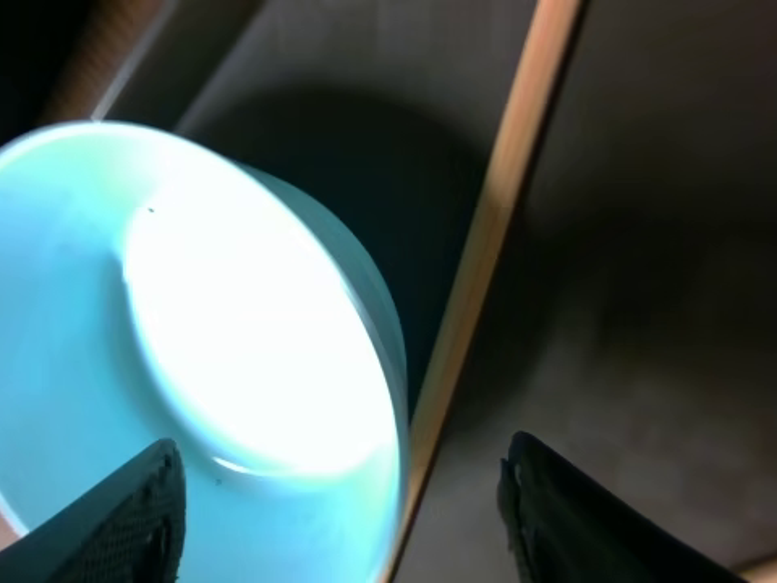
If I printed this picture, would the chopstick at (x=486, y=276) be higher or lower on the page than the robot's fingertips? Higher.
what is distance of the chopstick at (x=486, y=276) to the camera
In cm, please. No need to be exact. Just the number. 12
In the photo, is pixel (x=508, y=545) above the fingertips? No.
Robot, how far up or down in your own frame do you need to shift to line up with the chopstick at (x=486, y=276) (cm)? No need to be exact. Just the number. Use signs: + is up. 2
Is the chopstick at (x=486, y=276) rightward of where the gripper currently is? Yes.
